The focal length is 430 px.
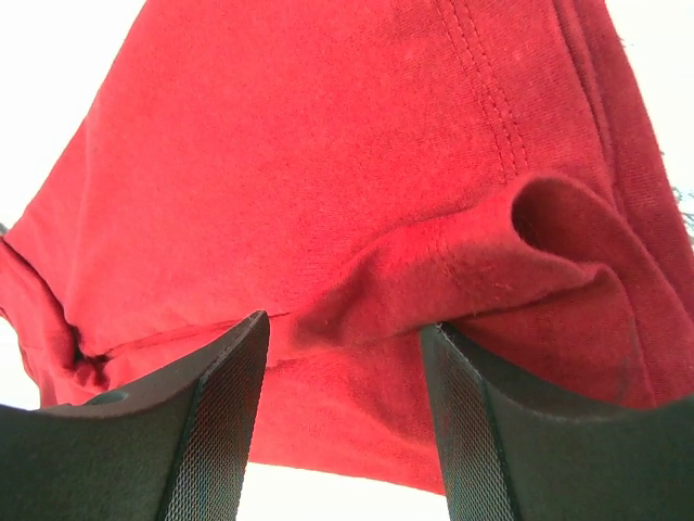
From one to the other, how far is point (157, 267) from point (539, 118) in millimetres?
214

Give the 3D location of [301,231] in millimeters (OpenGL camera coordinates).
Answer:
(-18, 13, -169)

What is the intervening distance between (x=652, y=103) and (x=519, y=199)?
34 millimetres

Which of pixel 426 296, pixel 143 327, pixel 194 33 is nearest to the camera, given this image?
pixel 426 296

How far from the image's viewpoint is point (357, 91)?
132 mm

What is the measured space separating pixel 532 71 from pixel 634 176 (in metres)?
0.035

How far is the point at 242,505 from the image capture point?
12.47 inches

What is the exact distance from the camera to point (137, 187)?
22.8cm

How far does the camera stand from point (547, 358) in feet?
0.397

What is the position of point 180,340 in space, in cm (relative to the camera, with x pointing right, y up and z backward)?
(-10.5, -4.7, -26.6)

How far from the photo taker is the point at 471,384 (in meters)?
0.087

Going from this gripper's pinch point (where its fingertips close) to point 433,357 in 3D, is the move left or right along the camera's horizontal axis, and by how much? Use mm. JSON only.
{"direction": "right", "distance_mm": 27}

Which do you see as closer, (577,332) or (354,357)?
(577,332)

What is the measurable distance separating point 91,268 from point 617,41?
0.315 meters

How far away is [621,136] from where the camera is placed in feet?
0.318

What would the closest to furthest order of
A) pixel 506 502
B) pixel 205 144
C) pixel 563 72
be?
pixel 506 502
pixel 563 72
pixel 205 144

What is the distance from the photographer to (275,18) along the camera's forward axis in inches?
5.41

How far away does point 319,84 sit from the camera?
0.139 m

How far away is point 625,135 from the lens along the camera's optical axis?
0.096m

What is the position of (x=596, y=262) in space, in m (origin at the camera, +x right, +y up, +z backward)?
(0.063, 0.001, -0.107)

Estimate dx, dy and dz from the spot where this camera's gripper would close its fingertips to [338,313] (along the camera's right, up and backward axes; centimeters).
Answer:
(-0.2, 0.1, -1.3)

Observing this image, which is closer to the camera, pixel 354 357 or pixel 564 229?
pixel 564 229

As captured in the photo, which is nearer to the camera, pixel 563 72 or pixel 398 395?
pixel 563 72

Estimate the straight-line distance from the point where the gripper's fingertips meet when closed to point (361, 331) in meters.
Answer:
0.014

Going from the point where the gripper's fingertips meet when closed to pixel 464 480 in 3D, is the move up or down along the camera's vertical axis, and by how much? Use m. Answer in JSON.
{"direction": "down", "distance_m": 0.028}

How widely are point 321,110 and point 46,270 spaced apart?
0.339m

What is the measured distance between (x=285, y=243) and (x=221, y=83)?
6.7cm
